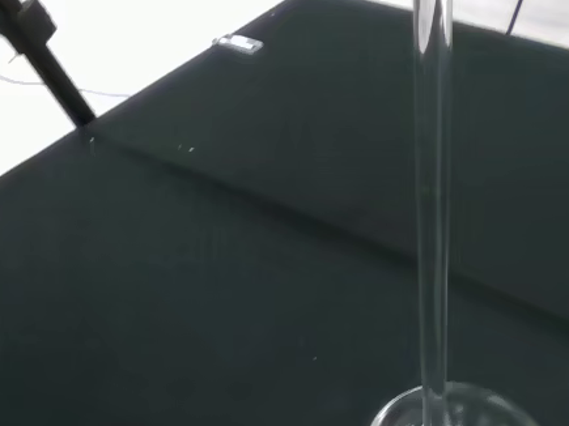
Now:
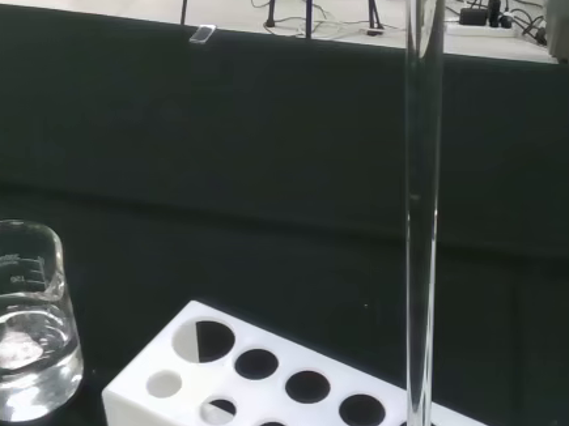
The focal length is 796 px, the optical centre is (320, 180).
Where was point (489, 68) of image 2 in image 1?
out of view
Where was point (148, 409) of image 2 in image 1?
out of view
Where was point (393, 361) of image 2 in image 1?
out of view
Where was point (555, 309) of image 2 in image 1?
out of view
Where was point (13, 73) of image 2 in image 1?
[401, 95]
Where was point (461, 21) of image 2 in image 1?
out of view
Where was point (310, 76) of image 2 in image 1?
out of view
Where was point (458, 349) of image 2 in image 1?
out of view
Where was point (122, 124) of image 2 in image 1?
[535, 189]
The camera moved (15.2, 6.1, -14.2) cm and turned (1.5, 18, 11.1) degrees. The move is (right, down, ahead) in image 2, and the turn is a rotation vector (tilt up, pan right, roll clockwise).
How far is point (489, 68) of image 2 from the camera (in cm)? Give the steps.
Same point in image 1: out of view, so can't triangulate
Estimated depth: about 85.5 cm
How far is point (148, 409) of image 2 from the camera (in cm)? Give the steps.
Same point in image 1: out of view, so can't triangulate
Estimated depth: about 36.5 cm
